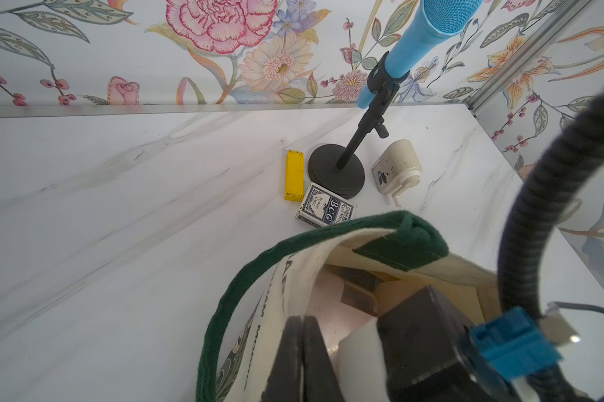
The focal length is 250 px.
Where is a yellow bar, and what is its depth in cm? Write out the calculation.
Location: (295, 156)
Edge pixels: (293, 201), (296, 151)
Size in pixels = sqrt((296 - 293)^2 + (201 - 151)^2) = 50 px
True size ≈ 9.0 cm
Distance from the camera = focal length * true size / size in pixels = 250 * 9.0 / 50 = 45.0 cm
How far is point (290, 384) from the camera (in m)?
0.065
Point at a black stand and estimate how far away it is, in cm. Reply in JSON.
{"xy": [334, 167], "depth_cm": 45.1}
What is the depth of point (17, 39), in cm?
31.8
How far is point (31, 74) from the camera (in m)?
0.354
